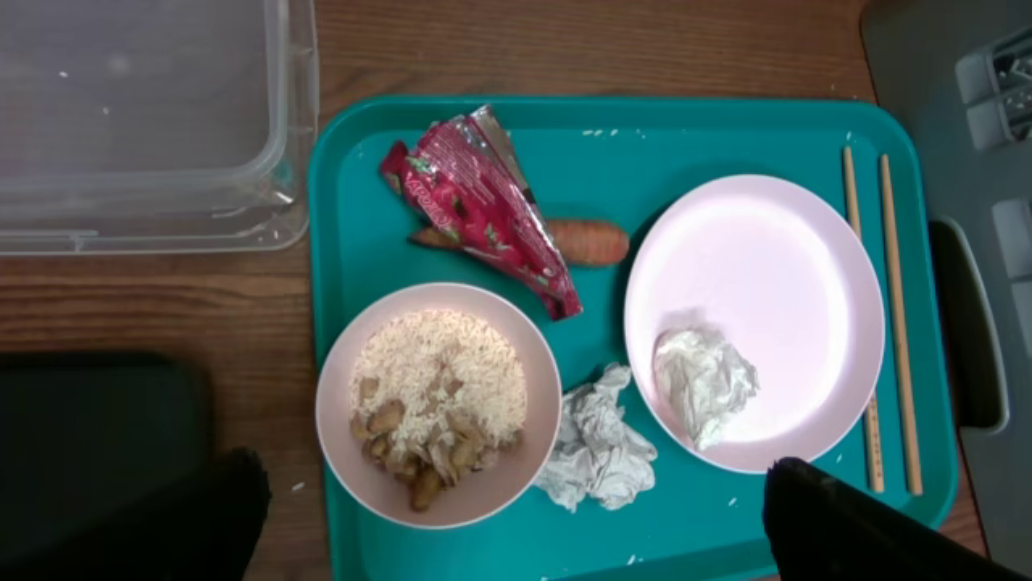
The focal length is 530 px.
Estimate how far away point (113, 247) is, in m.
0.271
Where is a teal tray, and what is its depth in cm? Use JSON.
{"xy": [686, 535], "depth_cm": 32.8}
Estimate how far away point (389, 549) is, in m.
0.290
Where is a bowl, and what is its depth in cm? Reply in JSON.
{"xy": [492, 486], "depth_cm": 27.4}
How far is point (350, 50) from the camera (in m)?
0.306
